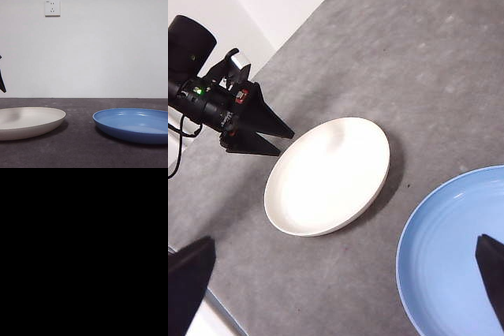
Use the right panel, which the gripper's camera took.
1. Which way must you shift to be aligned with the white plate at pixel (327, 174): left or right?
Left.
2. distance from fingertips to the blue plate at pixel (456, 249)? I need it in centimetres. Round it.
26cm.
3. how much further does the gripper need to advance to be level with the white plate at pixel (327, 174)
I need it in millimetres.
368mm.
